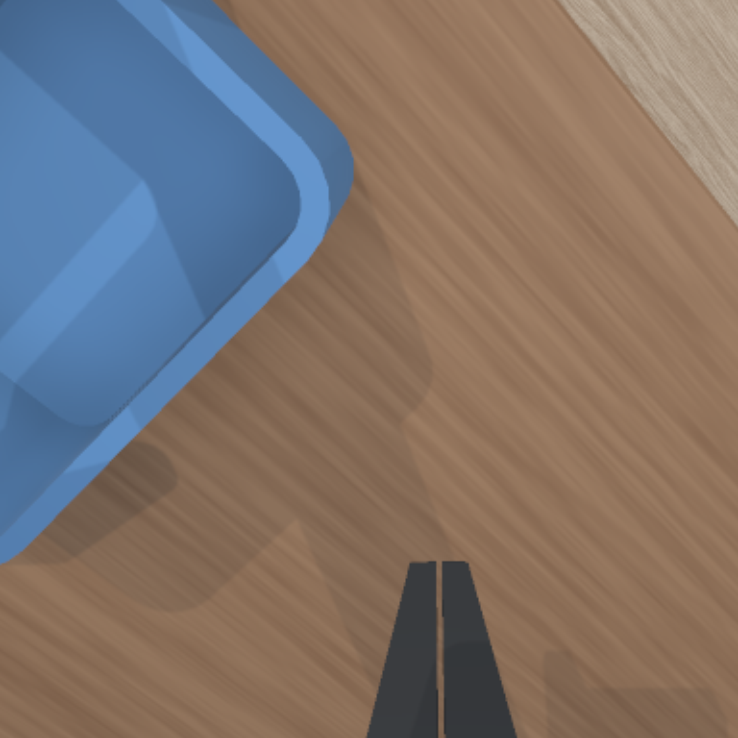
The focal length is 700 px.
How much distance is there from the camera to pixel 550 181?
10.46 inches

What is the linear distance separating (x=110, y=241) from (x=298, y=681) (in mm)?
230

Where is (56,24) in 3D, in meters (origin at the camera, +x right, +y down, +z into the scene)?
(-0.111, -0.124, 0.253)

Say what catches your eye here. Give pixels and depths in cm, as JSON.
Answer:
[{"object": "bin", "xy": [66, 187], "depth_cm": 27.5}]

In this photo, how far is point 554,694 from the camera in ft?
1.183

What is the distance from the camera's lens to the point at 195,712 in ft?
1.227

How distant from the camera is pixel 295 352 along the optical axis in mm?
299

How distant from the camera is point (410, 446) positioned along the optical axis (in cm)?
31.2

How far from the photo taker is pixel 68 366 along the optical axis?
11.93 inches

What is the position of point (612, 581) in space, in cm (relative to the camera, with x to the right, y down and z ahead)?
(11.7, 10.1, 33.4)

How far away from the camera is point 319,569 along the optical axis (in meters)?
0.339

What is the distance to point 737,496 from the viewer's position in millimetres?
314
